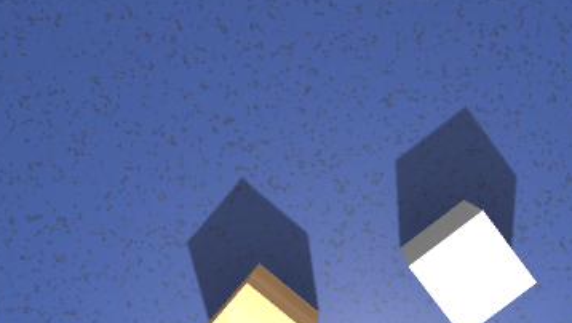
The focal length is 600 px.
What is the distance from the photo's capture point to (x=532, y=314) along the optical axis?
284mm

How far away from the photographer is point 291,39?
28.9cm

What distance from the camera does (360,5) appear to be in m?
0.28

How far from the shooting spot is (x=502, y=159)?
0.925 feet

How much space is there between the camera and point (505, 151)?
0.28m

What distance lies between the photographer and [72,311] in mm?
305

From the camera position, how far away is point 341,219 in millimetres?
291

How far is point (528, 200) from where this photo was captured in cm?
28.2

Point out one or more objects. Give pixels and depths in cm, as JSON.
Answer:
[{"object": "cube", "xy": [467, 266], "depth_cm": 24.7}]
